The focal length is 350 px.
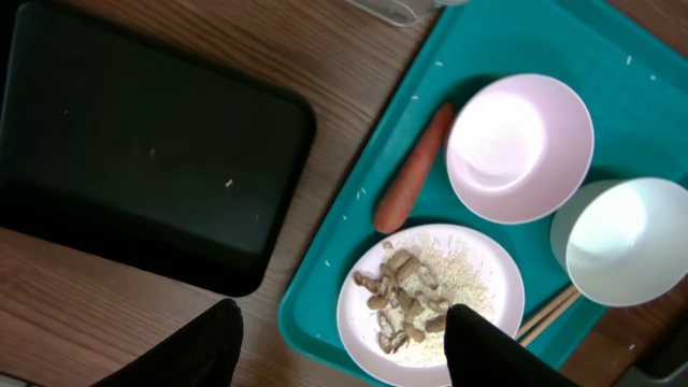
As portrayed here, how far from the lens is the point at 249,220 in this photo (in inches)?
13.05

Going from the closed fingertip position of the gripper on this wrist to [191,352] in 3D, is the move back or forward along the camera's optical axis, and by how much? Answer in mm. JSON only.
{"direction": "back", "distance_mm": 28}

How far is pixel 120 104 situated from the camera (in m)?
0.300

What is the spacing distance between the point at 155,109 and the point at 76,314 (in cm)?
23.0

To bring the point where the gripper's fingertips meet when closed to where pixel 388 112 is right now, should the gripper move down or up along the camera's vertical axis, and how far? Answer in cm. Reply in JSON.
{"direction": "up", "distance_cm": 10.4}

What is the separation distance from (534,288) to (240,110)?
1.129 ft

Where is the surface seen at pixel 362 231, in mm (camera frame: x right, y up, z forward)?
(17, -36, 339)

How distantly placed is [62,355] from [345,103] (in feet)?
1.286

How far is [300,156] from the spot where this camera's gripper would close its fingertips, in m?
0.235

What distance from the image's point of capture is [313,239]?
13.49 inches

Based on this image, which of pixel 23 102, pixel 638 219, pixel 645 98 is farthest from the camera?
pixel 638 219

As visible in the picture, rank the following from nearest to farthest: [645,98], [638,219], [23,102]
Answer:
1. [23,102]
2. [645,98]
3. [638,219]

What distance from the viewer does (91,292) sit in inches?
13.63

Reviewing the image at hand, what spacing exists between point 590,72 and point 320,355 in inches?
14.66

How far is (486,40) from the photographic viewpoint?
29.9 cm

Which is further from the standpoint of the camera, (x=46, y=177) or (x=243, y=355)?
(x=243, y=355)

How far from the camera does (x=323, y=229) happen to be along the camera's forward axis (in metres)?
0.328

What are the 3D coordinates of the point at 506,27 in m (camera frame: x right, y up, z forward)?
(0.139, 0.143, 0.297)

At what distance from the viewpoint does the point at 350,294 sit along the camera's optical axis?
1.135ft

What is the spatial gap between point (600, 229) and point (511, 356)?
14.04 inches

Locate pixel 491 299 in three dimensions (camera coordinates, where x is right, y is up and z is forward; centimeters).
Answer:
(15.0, -10.7, 35.6)

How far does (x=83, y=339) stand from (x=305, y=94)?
341 mm

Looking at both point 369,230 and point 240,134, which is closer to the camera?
point 240,134

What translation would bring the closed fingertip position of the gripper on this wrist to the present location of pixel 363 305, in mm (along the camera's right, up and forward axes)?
(20, -79, 260)

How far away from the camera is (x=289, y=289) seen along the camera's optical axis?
1.109 feet

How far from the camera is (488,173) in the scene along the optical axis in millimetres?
324

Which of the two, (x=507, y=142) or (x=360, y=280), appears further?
(x=360, y=280)
